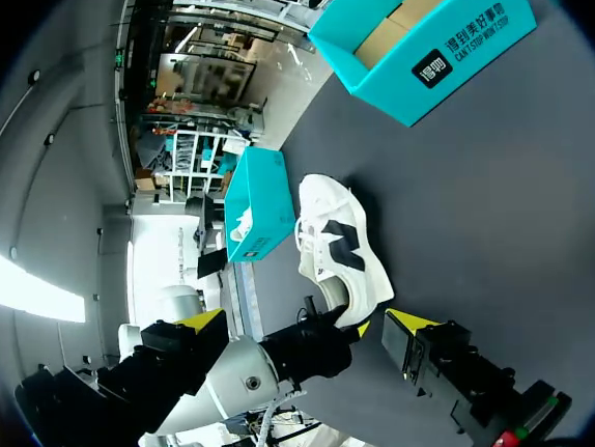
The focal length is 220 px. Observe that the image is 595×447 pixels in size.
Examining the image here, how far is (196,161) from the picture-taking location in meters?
3.819

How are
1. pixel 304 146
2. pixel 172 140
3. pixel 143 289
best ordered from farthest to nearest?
pixel 143 289, pixel 172 140, pixel 304 146

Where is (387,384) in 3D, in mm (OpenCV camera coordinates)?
(178, 322, 322)

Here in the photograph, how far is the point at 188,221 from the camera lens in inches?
184.98

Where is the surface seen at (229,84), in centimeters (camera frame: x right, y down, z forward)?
(-172.8, -349.5, 448.0)

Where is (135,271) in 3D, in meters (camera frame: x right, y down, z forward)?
(-3.658, 1.011, 3.813)

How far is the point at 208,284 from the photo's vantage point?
6.497 feet

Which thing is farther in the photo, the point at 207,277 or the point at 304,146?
the point at 207,277

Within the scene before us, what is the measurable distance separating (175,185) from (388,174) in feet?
16.955

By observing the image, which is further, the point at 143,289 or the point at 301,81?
the point at 143,289

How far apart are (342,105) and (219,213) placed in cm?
372.2

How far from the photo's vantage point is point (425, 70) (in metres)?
0.204

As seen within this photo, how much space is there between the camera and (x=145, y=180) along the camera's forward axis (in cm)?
389.3

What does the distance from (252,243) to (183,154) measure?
3.468 metres

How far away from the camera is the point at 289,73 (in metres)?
2.594

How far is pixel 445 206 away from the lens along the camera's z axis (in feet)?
0.884

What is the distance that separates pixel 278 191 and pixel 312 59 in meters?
2.363

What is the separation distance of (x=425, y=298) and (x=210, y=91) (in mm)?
5971

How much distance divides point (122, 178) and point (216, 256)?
4.106 metres

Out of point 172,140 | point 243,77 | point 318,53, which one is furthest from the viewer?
point 243,77

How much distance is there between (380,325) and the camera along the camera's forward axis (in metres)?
0.362

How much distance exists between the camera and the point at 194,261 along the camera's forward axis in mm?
4366

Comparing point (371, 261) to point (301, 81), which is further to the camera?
point (301, 81)
